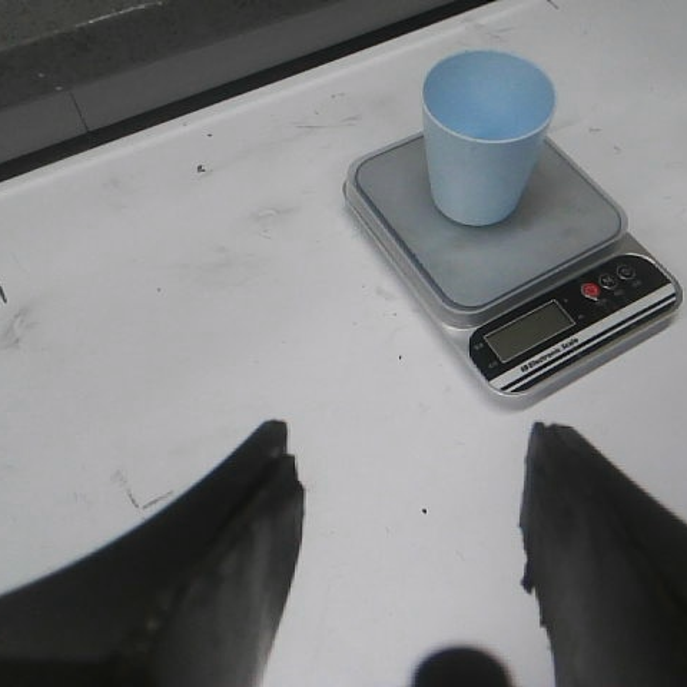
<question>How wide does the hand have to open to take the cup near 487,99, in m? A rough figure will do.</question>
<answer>0.07 metres.</answer>
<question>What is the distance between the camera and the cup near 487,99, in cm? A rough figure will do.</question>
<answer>42 centimetres.</answer>
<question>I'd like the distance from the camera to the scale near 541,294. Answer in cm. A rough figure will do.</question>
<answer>43 centimetres.</answer>
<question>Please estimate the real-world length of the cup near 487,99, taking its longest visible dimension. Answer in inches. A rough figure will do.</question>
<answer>4 inches.</answer>
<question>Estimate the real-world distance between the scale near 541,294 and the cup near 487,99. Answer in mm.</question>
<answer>122 millimetres.</answer>
